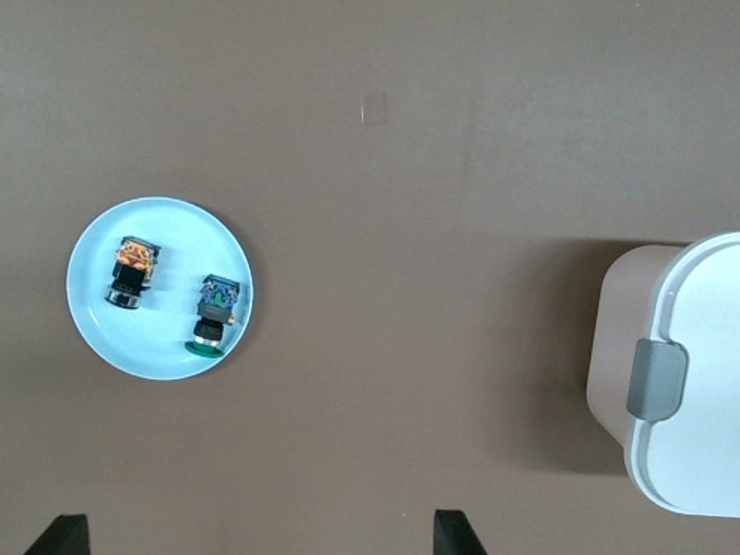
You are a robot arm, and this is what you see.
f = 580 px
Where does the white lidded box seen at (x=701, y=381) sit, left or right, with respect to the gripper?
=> Right.
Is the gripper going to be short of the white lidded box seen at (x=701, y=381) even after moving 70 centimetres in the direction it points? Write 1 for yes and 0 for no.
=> 0
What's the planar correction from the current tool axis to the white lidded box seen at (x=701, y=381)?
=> 32.9 centimetres right and 2.6 centimetres down.
